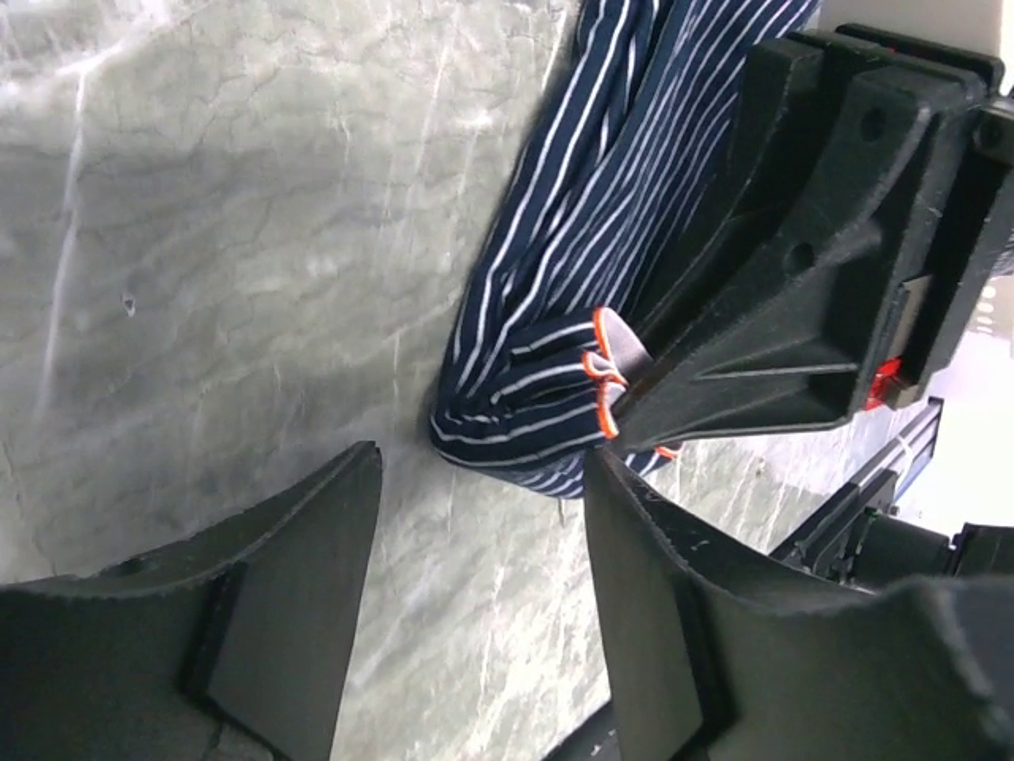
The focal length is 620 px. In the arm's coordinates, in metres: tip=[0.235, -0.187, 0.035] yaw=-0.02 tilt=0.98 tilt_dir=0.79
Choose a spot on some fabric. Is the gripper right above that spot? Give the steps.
Fabric: pixel (610, 175)
Spot straight below the gripper: (412, 433)
Offset right in the picture ≈ 0.062 m
Offset up in the picture ≈ 0.069 m
Picture right, in the arm's axes = (cos(yaw), sin(yaw)) = (cos(-0.02), sin(-0.02)) = (1.000, -0.020)
Picture up, in the arm's axes = (-sin(yaw), cos(yaw)) = (0.020, 1.000)
Move = offset right × picture right + offset up × picture up = 0.062 × (1.000, -0.020) + 0.069 × (0.020, 1.000) = (0.063, 0.068) m
Goal = tip + move = (0.235, -0.187) + (0.063, 0.068) = (0.298, -0.119) m
Distance to move = √(0.063² + 0.068²) = 0.093 m
Lined up (within 0.02 m)? 0.093 ≥ 0.02, so no
